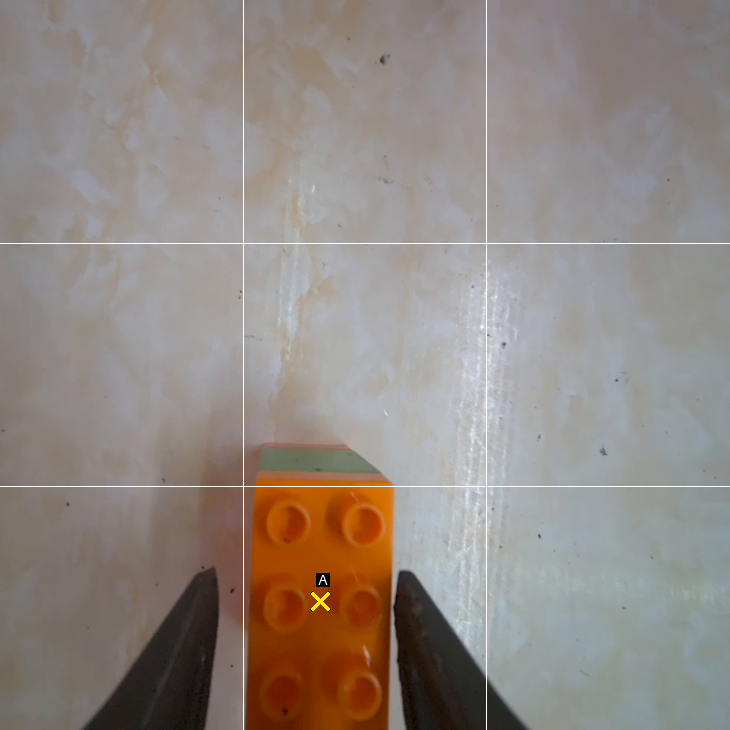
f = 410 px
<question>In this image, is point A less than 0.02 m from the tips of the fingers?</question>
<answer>yes</answer>
